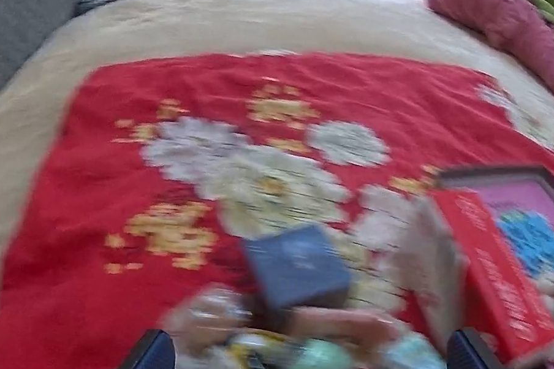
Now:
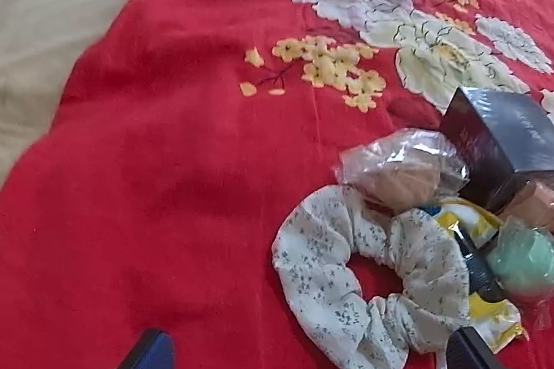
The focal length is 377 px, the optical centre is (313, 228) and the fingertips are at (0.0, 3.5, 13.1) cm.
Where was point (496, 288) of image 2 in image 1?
out of view
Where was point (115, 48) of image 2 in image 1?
[24, 245]
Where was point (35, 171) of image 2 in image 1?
out of view
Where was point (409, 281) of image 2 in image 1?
out of view
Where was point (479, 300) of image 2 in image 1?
out of view
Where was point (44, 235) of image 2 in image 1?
out of view
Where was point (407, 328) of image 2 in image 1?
out of view
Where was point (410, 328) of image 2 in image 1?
out of view
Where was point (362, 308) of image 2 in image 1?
out of view
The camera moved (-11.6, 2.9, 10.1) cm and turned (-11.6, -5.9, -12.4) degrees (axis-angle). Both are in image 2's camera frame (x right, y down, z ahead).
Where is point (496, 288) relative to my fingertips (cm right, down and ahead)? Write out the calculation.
Match in image 1: out of view, so can't triangulate
Depth: about 18.7 cm
Right of the camera: about 10.0 cm
Down from the camera: about 3.3 cm
From the fingertips = (right, down, depth) - fingertips = (10.0, 3.3, 18.7) - (0.0, 3.5, 13.1) = (10.0, -0.2, 5.6) cm
Between the fingers? no
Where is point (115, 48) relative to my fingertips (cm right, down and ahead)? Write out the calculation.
Match in image 1: (24, 245)
Lens distortion: too large to triangulate
Depth: about 24.4 cm
Right of the camera: about -15.7 cm
Down from the camera: about -14.3 cm
From the fingertips = (right, down, depth) - fingertips = (-15.7, -14.3, 24.4) - (0.0, 3.5, 13.1) = (-15.7, -17.8, 11.3) cm
Between the fingers? no
